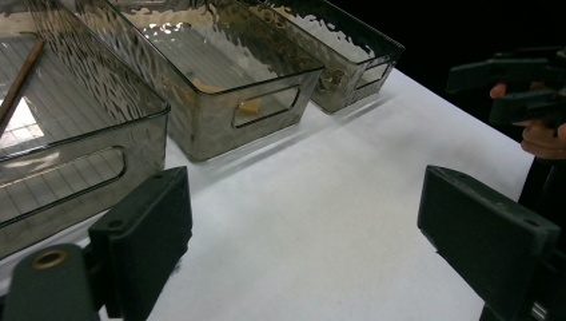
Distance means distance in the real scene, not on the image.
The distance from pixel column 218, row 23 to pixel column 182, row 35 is 0.06 m.
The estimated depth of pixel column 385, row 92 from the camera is 0.48 m.
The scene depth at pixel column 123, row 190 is 0.20 m.
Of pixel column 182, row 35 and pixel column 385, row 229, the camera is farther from pixel column 182, row 35.
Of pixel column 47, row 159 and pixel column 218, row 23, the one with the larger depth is pixel column 218, row 23.
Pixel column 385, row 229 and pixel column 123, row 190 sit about 0.23 m from each other.
